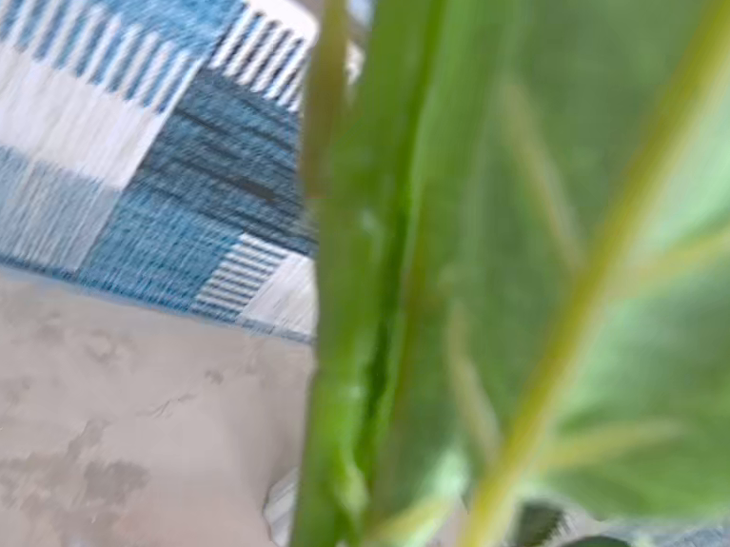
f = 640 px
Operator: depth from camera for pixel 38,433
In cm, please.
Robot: 49.0 centimetres
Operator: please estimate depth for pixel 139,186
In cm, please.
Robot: 58.7 centimetres
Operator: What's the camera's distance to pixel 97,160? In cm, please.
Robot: 55.2 centimetres
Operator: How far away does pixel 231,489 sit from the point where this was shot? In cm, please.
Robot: 59.5 centimetres
